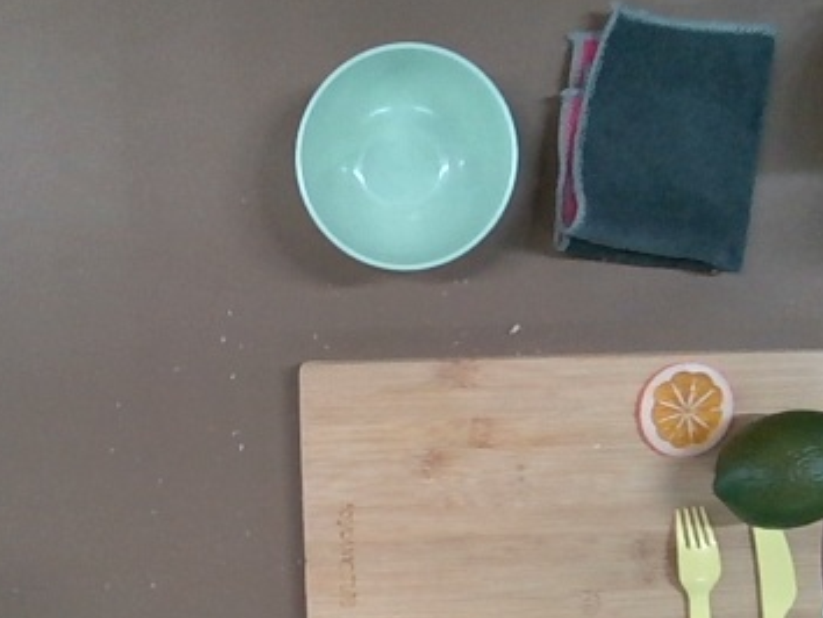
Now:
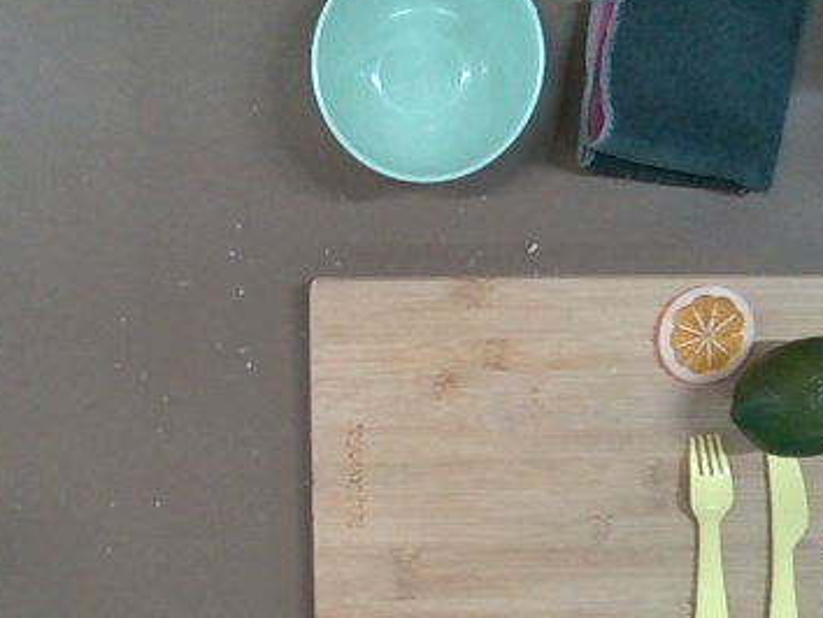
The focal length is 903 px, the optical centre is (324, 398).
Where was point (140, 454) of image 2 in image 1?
[135, 536]
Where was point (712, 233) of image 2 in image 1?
[688, 312]
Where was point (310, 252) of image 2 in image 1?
[299, 337]
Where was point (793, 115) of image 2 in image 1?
[760, 198]
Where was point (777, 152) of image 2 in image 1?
[746, 234]
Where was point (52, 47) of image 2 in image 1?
[49, 148]
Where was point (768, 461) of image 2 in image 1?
[753, 532]
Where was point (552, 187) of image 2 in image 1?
[531, 270]
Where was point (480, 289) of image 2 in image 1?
[464, 370]
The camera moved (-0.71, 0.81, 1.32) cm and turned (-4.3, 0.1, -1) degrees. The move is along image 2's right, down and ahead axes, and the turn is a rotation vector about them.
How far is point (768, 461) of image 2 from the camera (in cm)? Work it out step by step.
Match in image 1: (753, 532)
Lens distortion: small
Without the rotation = (753, 532) rotated by (4.3, -0.1, 1) degrees = (746, 471)
Parallax in x = 746 - 768 = -22 px
Pixels from centre = 746 - 324 = 422 px
Depth = (focal length * move right - pixels from centre * move ahead) / parallax = (903 * (-0.71) - 422 * 1.32) / (-22) = (-641.13 - 557.04) / (-22) = -1198.17 / (-22) = 54.5 cm
